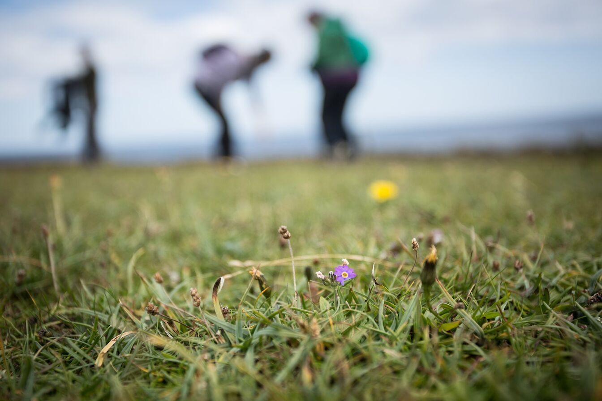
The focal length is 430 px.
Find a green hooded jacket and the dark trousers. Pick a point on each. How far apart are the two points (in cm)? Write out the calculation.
Green hooded jacket: at (338, 47), depth ≈ 453.2 cm
Dark trousers: at (335, 111), depth ≈ 477.5 cm
Offset in the image plane ≈ 62.6 cm
Depth offset = 477.5 − 453.2 = 24.3 cm
Total distance = √(offset in the image plane² + depth offset²) = √(62.6² + 24.3²) = 67.2 cm
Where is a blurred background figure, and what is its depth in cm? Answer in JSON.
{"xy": [336, 78], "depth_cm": 459.1}
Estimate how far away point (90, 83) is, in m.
6.76
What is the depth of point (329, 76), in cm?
459.1
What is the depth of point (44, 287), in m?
1.60
